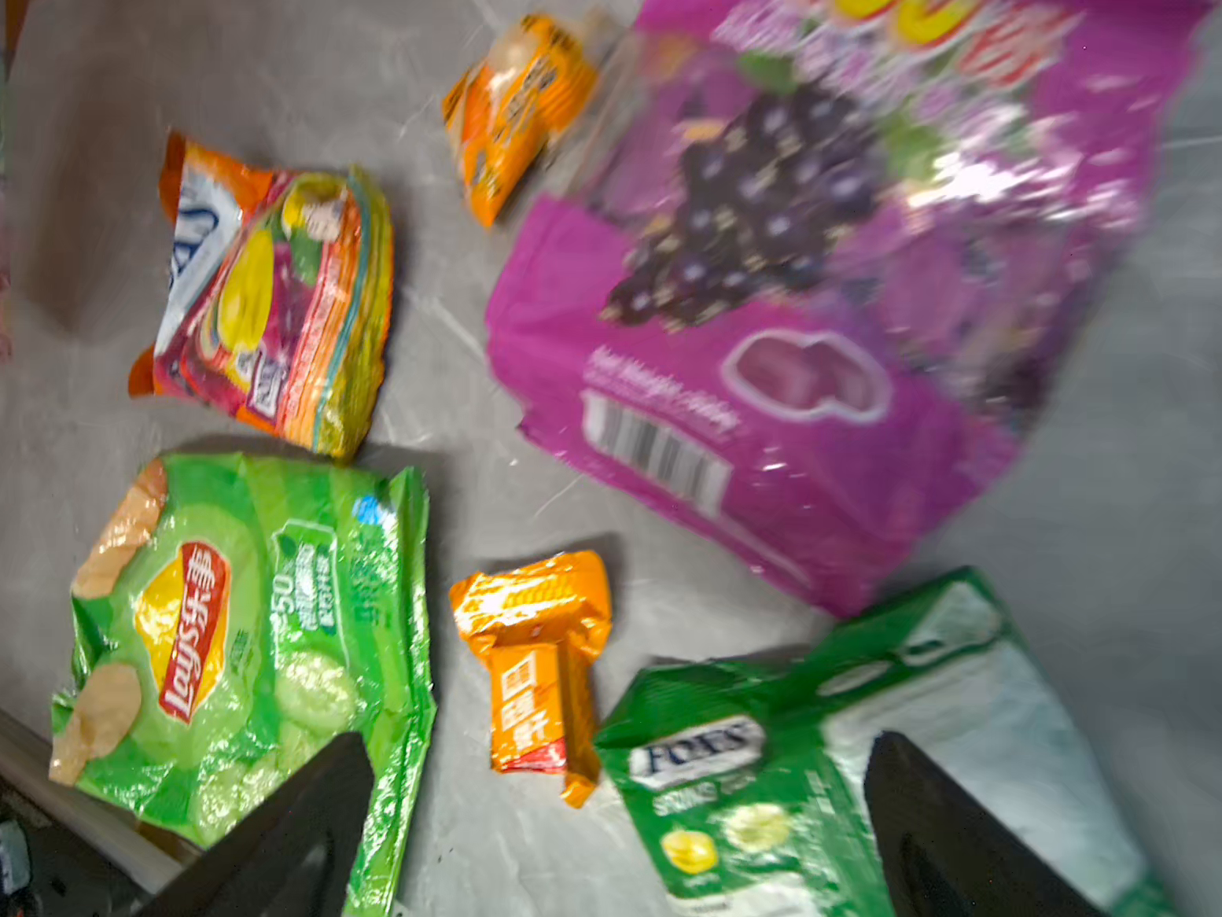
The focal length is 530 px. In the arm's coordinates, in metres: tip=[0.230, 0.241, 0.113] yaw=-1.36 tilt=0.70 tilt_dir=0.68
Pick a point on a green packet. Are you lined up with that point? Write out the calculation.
Green packet: pixel (730, 745)
Where the gripper would land if it went straight down: (720, 657)
Gap right in the image ≈ 0.007 m
Gap up in the image ≈ -0.021 m
Image right, in the arm's axes = (cos(yaw), sin(yaw)) = (cos(-1.36), sin(-1.36)) = (0.209, -0.978)
Image up, in the arm's axes = (-sin(yaw), cos(yaw)) = (0.978, 0.209)
Move = gap right · image right + gap up · image up = 0.007 · (0.209, -0.978) + (-0.021) · (0.978, 0.209) = (-0.019, -0.011) m
Target = tip + move = (0.230, 0.241) + (-0.019, -0.011) = (0.211, 0.230) m
Length of the move = √((-0.019)² + (-0.011)²) = 0.022 m
Lined up (within 0.02 m)? 0.022 ≥ 0.02, so no
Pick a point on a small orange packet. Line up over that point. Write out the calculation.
Small orange packet: pixel (536, 614)
Where the gripper would land if it went straight down: (720, 657)
Gap right in the image ≈ -0.068 m
Gap up in the image ≈ 0.012 m
Image right, in the arm's axes = (cos(yaw), sin(yaw)) = (cos(-1.36), sin(-1.36)) = (0.209, -0.978)
Image up, in the arm's axes = (-sin(yaw), cos(yaw)) = (0.978, 0.209)
Move = gap right · image right + gap up · image up = -0.068 · (0.209, -0.978) + 0.012 · (0.978, 0.209) = (-0.002, 0.069) m
Target = tip + move = (0.230, 0.241) + (-0.002, 0.069) = (0.228, 0.310) m
Length of the move = √((-0.002)² + 0.069²) = 0.069 m
Lined up before moving (within 0.02 m)? 0.069 ≥ 0.02, so no
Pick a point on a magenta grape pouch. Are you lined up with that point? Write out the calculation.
Magenta grape pouch: pixel (788, 309)
Where the gripper would land if it went straight down: (720, 657)
Gap right in the image ≈ 0.030 m
Gap up in the image ≈ 0.094 m
Image right, in the arm's axes = (cos(yaw), sin(yaw)) = (cos(-1.36), sin(-1.36)) = (0.209, -0.978)
Image up, in the arm's axes = (-sin(yaw), cos(yaw)) = (0.978, 0.209)
Move = gap right · image right + gap up · image up = 0.030 · (0.209, -0.978) + 0.094 · (0.978, 0.209) = (0.098, -0.010) m
Target = tip + move = (0.230, 0.241) + (0.098, -0.010) = (0.328, 0.231) m
Length of the move = √(0.098² + (-0.010)²) = 0.099 m
Lined up (within 0.02 m)? 0.099 ≥ 0.02, so no
